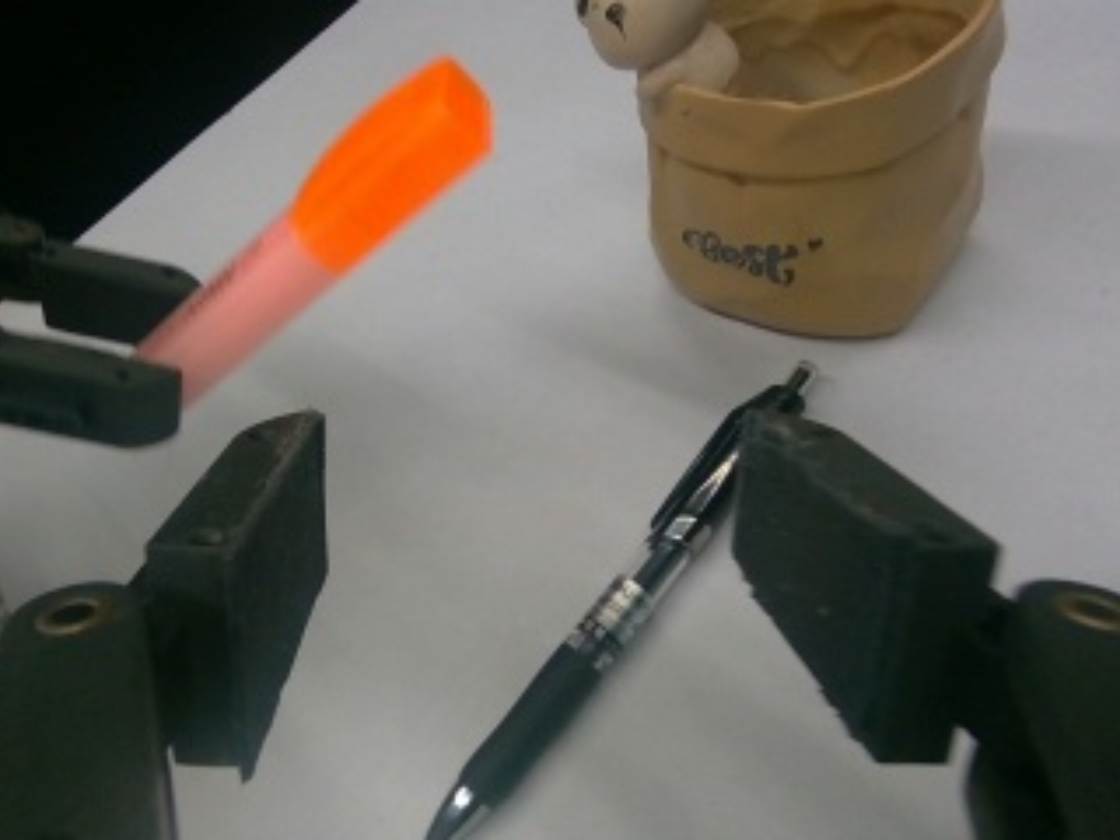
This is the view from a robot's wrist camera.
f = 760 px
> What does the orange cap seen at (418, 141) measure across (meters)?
0.020
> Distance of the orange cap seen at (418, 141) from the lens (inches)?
5.3
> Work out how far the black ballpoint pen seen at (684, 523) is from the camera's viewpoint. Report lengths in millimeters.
185
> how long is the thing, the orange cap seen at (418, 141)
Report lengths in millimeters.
43
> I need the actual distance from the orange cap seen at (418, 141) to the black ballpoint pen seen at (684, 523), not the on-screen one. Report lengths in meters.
0.109
